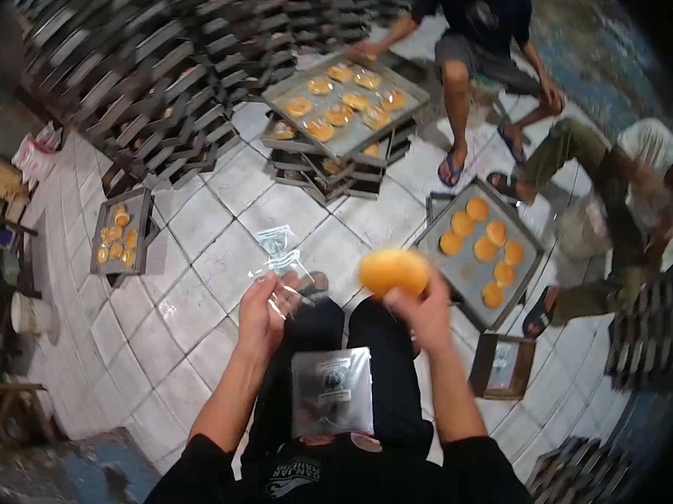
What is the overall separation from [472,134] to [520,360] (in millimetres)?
1121

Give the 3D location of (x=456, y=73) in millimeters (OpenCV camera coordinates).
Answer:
(439, -617, 674)

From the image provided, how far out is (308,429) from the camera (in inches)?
15.20

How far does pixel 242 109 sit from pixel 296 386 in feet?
4.722

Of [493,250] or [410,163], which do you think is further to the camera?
[410,163]

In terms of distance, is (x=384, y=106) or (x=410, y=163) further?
(x=410, y=163)

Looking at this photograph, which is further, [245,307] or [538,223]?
[538,223]

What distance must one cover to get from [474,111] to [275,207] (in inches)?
43.15

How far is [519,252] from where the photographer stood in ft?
2.925

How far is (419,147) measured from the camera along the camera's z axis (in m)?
1.113

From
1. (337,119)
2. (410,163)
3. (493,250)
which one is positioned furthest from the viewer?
(410,163)

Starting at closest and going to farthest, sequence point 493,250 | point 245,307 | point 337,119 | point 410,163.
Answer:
point 245,307, point 337,119, point 493,250, point 410,163

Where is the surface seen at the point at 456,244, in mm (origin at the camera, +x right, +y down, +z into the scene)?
(461, -29, 918)

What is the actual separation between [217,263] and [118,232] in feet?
2.230

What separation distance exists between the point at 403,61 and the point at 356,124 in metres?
0.862

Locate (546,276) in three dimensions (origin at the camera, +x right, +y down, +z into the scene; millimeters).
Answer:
(1007, 111, 923)

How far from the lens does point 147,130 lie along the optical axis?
73.3 centimetres

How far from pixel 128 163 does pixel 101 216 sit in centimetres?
37.9

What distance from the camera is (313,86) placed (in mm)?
864

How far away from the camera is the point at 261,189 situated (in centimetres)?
110.6

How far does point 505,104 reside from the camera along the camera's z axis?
47.32 inches

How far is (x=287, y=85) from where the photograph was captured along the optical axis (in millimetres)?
879

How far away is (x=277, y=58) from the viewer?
1062mm
